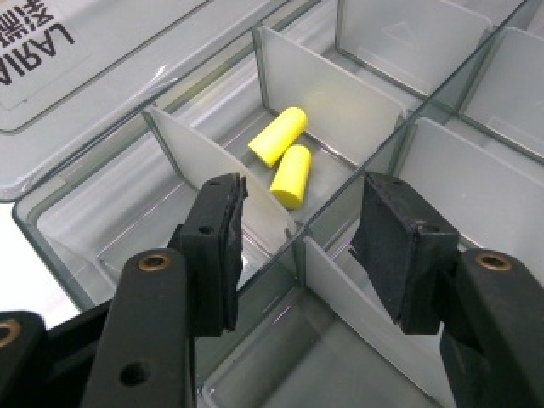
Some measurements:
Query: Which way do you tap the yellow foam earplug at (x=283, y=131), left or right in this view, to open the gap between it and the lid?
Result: Right
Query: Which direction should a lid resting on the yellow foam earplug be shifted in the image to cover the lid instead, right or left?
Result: Left
